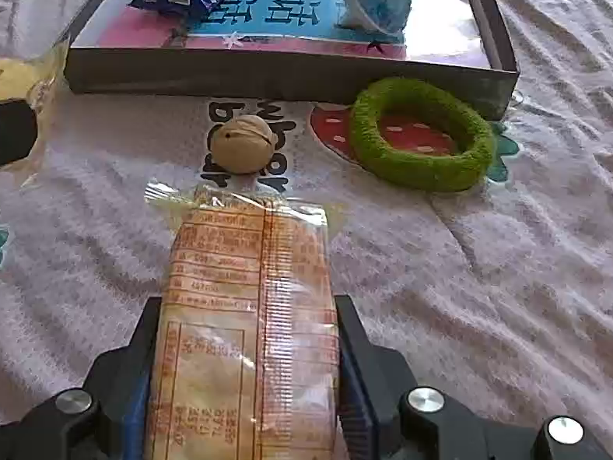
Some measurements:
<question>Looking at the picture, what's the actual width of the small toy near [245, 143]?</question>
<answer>3 centimeters</answer>
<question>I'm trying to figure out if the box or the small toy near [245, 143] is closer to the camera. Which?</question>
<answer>the small toy</answer>
